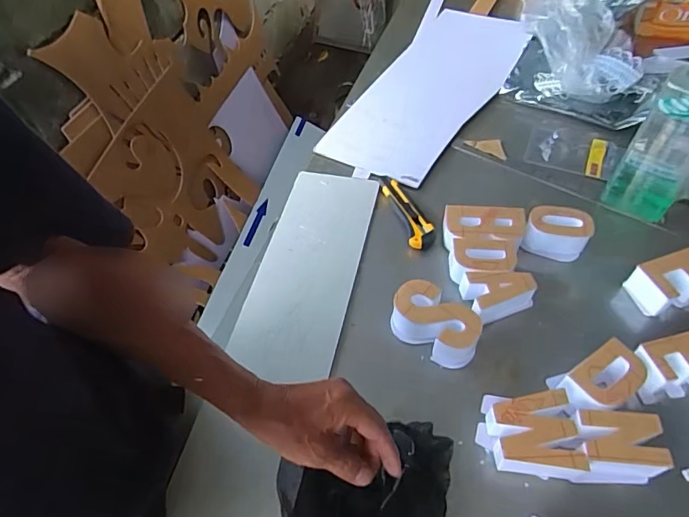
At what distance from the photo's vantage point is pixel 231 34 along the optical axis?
1.729m

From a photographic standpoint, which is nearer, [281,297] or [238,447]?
[238,447]

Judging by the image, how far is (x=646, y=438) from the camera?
487mm

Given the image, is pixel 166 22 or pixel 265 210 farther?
pixel 265 210

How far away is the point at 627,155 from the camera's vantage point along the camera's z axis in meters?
0.676

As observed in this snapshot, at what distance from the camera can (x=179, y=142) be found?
1478 millimetres

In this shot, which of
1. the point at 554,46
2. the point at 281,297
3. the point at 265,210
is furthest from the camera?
the point at 265,210

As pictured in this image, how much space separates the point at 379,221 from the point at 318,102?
164.6 cm

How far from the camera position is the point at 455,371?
1.912 ft

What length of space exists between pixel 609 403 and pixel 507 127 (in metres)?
0.536

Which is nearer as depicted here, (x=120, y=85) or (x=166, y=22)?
(x=120, y=85)

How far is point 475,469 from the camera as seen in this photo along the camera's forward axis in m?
0.516

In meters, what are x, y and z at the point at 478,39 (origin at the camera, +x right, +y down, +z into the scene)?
(0.298, -0.486, 1.053)

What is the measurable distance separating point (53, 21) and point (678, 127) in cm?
125.4

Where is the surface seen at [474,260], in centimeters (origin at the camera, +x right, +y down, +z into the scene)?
(17.3, 0.2, 63.2)

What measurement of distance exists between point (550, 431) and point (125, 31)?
4.267 feet

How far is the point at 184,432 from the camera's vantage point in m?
0.538

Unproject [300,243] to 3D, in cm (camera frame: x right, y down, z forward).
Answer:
(-6.6, -2.3, 71.9)

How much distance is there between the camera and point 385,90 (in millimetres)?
959

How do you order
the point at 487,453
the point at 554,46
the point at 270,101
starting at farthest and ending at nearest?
1. the point at 270,101
2. the point at 554,46
3. the point at 487,453

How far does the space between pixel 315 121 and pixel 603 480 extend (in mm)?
1873

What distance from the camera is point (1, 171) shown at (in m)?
0.239

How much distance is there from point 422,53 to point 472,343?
72.7cm
